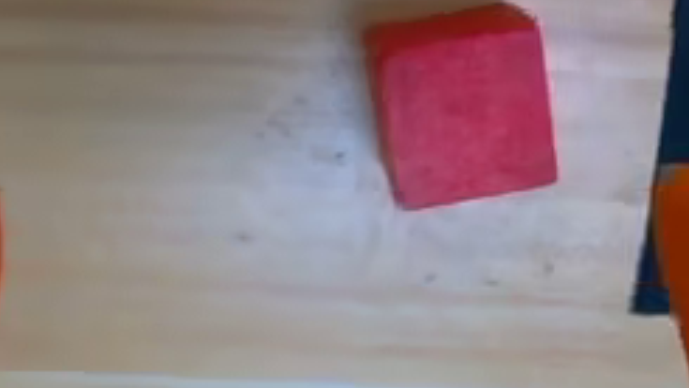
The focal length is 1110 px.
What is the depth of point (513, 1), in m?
0.297
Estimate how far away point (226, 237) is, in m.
0.316
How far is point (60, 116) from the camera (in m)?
0.307
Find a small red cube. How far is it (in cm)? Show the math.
Location: (459, 108)
Endpoints: (376, 119), (550, 87)
Apparent size = √((550 − 376)² + (119 − 87)²) = 177 px
True size ≈ 4.2 cm
Distance = focal length × true size / apparent size = 1110 × 4.2 / 177 = 26.3 cm
